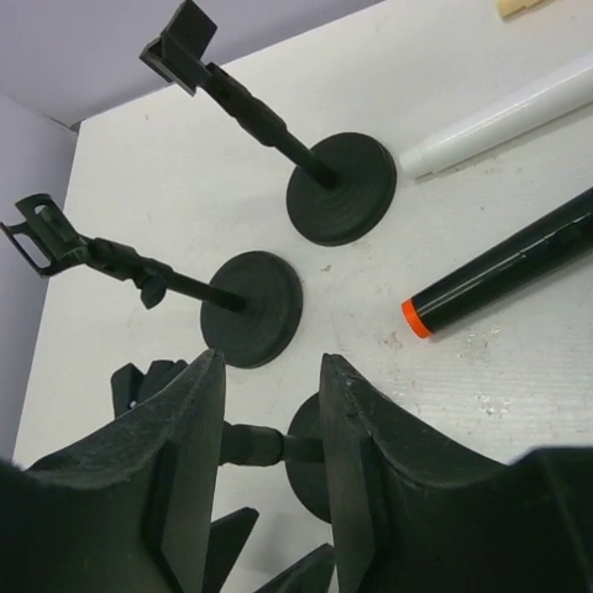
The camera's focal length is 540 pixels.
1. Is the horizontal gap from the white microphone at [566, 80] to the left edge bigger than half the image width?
yes
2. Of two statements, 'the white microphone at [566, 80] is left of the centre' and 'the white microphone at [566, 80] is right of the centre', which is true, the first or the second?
the second
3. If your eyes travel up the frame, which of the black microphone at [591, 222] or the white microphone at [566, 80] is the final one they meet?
the white microphone
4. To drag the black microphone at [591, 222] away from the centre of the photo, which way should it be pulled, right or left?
right
